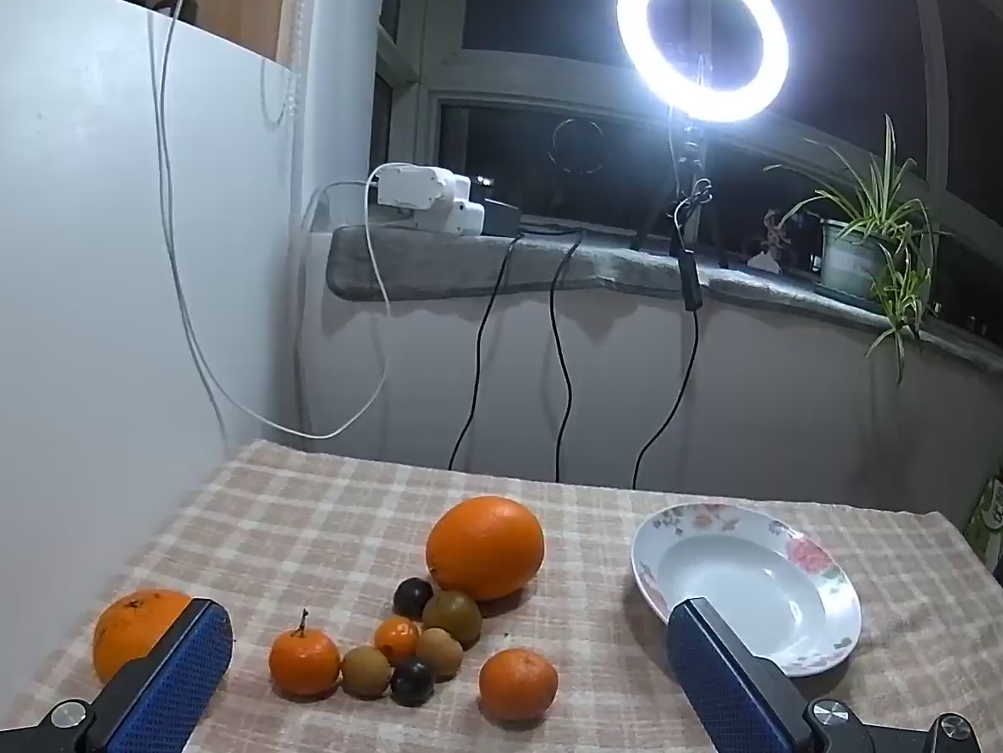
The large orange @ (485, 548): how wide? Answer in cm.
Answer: Roughly 7.3 centimetres.
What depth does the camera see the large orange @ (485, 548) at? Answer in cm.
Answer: It's about 30.3 centimetres away.
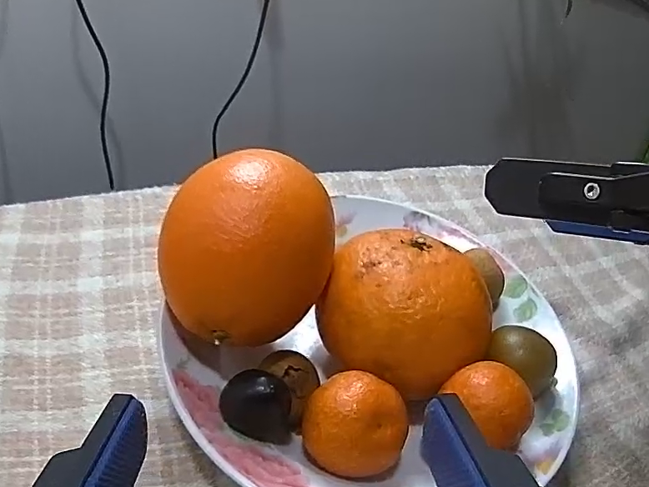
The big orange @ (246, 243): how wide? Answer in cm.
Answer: Roughly 6.3 centimetres.
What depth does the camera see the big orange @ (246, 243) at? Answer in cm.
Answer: It's about 16.7 centimetres away.
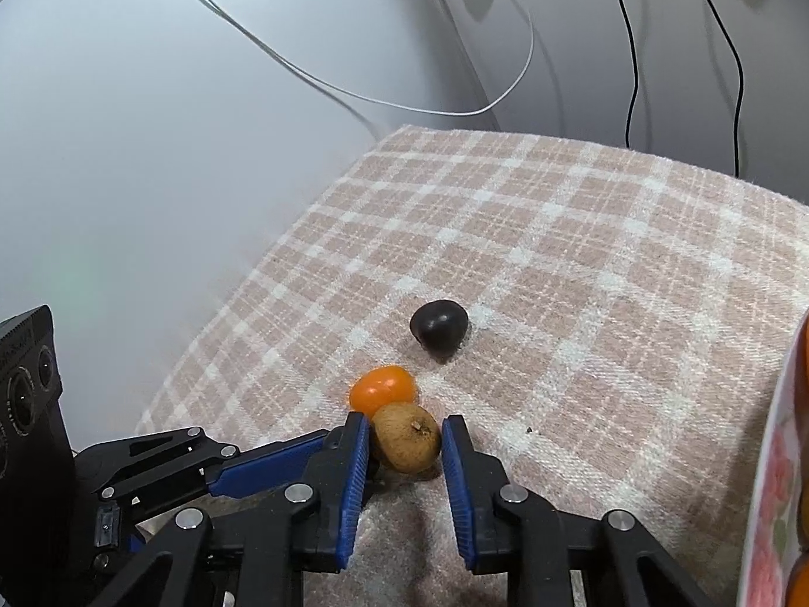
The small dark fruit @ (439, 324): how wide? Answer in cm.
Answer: Roughly 2.4 centimetres.
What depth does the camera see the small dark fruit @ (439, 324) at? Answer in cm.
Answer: It's about 15.2 centimetres away.
